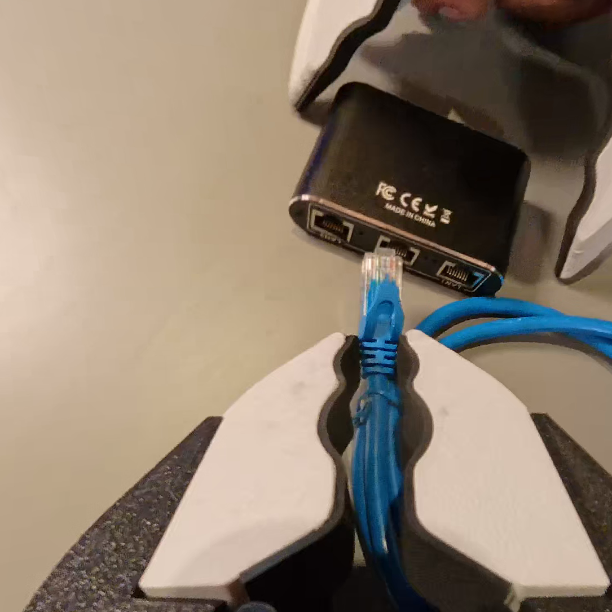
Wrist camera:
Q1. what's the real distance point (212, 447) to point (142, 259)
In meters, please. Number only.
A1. 0.09

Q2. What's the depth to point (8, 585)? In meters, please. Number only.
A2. 0.13

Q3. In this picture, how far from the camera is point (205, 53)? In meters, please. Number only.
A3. 0.20

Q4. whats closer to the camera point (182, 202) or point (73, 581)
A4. point (73, 581)

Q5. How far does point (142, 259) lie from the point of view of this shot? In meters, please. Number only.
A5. 0.16

